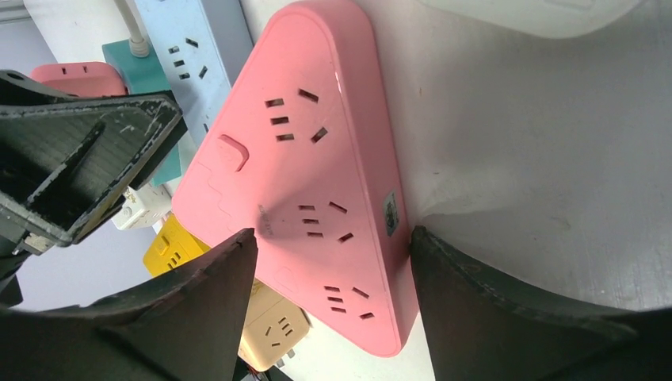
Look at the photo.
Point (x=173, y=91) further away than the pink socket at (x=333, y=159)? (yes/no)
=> yes
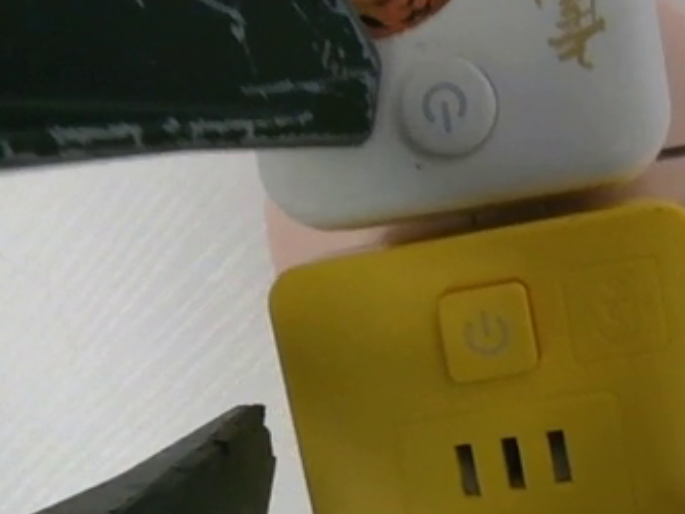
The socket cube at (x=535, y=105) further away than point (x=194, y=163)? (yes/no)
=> no
